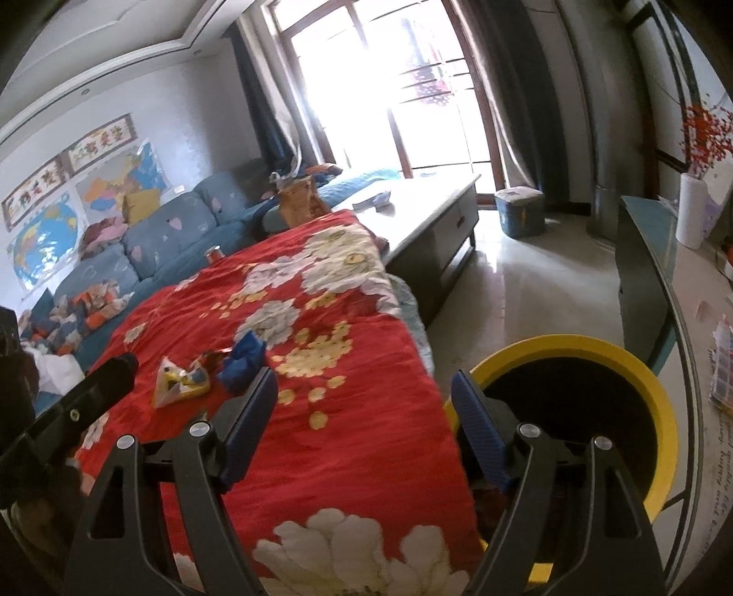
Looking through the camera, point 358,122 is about 220.3cm away.
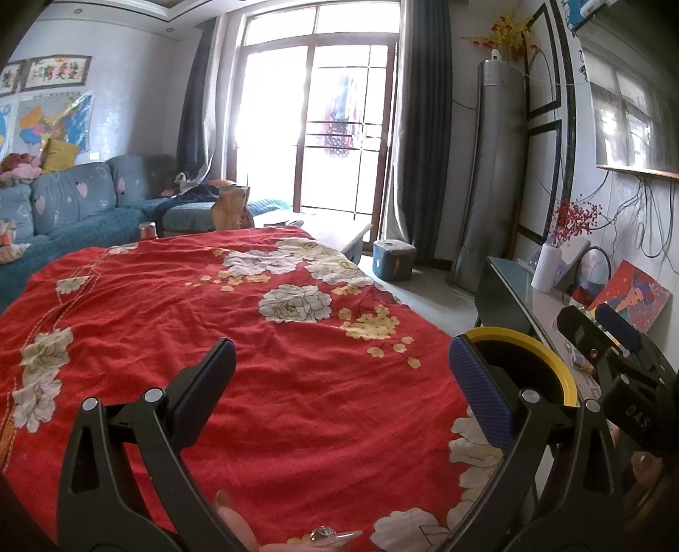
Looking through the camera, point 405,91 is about 160.5cm away.
